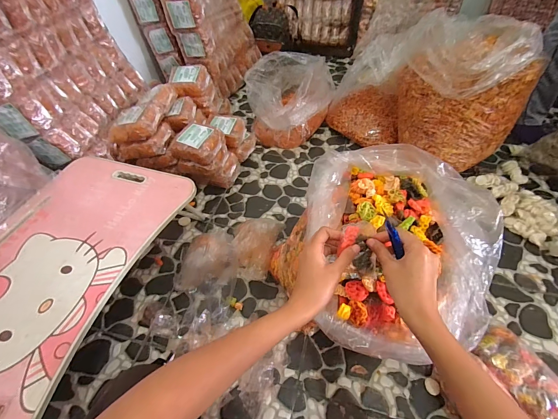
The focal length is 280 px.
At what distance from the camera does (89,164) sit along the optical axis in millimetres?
750

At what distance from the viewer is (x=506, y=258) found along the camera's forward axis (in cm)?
80.4

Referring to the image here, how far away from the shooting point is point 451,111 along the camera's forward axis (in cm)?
87.0

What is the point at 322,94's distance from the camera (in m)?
1.093

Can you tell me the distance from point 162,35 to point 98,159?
735 mm

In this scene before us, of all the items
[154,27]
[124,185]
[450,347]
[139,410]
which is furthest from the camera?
[154,27]

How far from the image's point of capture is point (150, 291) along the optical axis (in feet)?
2.601

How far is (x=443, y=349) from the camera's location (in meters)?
0.272

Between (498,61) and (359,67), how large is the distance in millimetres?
472

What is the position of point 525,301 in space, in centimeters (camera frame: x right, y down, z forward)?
(65.1, 24.3, 74.2)

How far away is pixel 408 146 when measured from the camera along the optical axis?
0.558 meters

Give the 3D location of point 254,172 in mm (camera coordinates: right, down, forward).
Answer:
(-95, -142, 1089)

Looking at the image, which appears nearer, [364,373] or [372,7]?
[364,373]

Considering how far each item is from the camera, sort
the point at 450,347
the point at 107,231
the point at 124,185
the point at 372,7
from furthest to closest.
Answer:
the point at 372,7 → the point at 124,185 → the point at 107,231 → the point at 450,347

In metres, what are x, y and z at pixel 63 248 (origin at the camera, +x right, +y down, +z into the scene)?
(-0.467, 0.085, 0.608)

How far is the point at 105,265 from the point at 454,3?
1834 mm

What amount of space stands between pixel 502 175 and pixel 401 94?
0.476m

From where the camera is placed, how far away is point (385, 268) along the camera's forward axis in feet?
1.102

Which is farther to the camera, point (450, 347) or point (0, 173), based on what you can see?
point (0, 173)

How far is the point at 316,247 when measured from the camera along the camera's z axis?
14.16 inches

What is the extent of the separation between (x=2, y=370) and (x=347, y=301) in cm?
57.6

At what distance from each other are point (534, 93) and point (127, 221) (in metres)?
1.460

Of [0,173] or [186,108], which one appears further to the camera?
[186,108]
